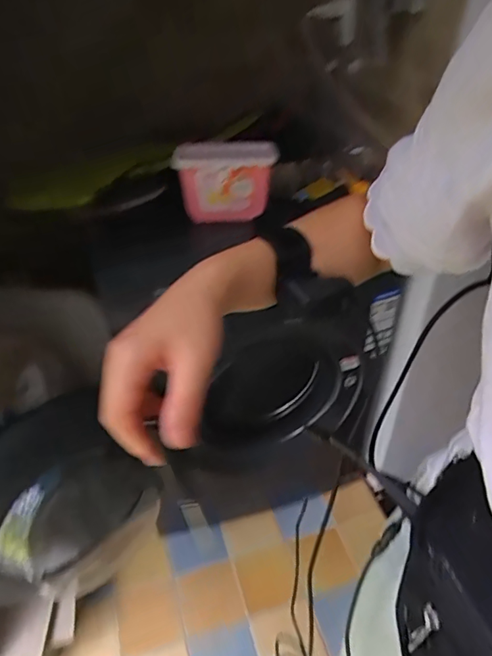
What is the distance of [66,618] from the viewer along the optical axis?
41.09 inches

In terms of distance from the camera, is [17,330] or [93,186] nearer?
[17,330]

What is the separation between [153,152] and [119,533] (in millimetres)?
822

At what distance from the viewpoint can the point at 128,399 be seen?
0.304m

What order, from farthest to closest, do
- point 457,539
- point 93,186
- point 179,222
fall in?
point 93,186, point 179,222, point 457,539

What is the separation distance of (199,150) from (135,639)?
3.432ft

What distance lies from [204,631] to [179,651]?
6.7 cm

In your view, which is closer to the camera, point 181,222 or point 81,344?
point 181,222

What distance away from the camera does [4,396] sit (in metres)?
1.090

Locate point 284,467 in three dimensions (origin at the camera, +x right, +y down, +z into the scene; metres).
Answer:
(0.094, 0.342, 1.190)

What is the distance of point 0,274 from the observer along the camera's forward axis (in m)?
1.122

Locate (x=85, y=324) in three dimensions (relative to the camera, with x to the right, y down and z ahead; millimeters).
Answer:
(-379, -9, 1147)

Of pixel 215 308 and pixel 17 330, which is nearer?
pixel 215 308

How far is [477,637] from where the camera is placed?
279 mm

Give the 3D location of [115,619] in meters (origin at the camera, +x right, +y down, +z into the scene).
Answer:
(-0.293, 0.655, 1.093)

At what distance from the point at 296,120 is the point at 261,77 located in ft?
0.457

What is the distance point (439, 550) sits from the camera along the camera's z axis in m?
0.302

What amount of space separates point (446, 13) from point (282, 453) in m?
0.926

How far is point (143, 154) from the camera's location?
3.741 feet

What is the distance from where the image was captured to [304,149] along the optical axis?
1.043 meters

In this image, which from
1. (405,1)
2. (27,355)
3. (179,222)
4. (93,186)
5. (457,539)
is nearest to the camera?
(457,539)

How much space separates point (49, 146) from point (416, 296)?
788 mm

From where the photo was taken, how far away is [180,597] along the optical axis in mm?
1163
